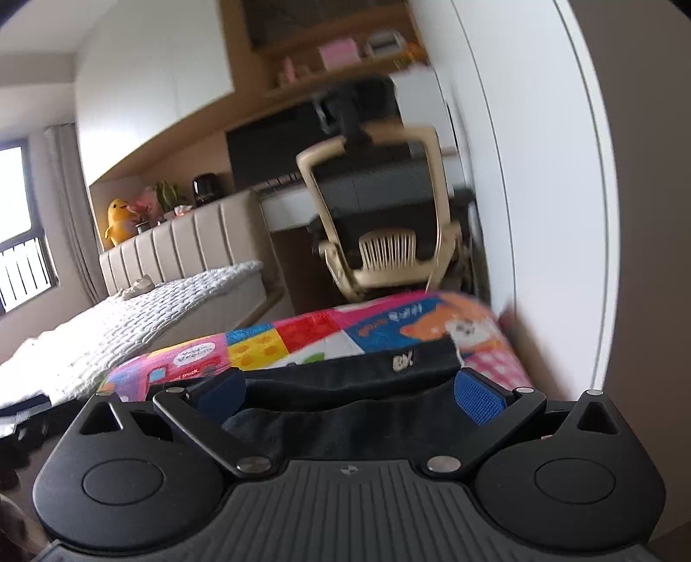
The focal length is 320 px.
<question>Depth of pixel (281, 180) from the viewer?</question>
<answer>168.9 centimeters</answer>
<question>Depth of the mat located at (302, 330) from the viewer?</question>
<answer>53.9 centimeters</answer>
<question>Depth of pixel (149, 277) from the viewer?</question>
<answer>154.9 centimeters</answer>
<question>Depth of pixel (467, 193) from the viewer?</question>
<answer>99.1 centimeters</answer>
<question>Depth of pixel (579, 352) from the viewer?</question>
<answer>26.6 centimeters</answer>
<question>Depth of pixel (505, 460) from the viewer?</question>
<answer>5.4 centimeters</answer>
